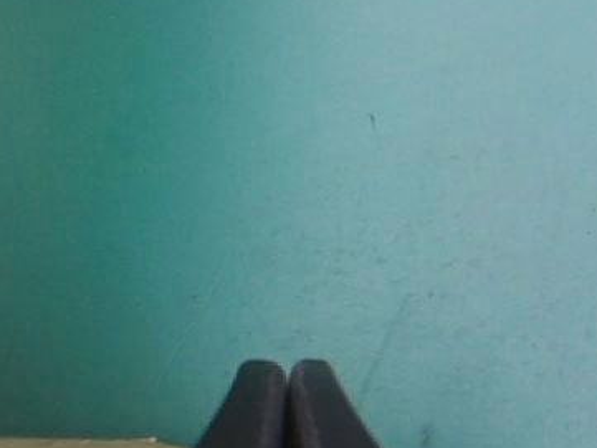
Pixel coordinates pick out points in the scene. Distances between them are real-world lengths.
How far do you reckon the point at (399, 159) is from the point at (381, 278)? 5.7 cm
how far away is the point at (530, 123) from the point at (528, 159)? 1.8 cm
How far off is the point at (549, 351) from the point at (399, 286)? 6.8 cm
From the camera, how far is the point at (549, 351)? 35.1 cm
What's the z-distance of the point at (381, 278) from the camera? 36.8 cm
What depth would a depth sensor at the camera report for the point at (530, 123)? 37.9 cm
